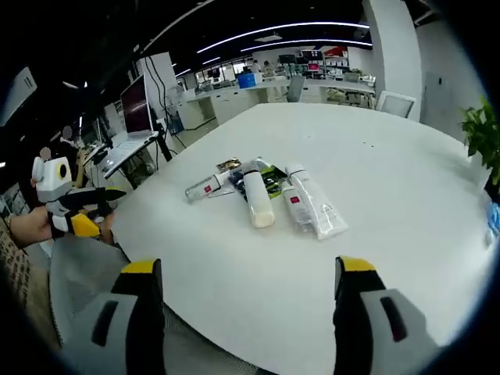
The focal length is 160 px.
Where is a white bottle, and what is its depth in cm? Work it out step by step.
Position in the image: (258, 198)
Opposite edges: (247, 197), (266, 192)
Size in the image = sqrt((266 - 247)**2 + (197 - 192)**2) = 20 px
Physical size ~ 3.6 cm
Depth = focal length * physical size / size in the image = 160 * 3.6 / 20 = 28.8 cm
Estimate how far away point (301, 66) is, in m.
3.60
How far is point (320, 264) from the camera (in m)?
0.20
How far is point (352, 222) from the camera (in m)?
0.24
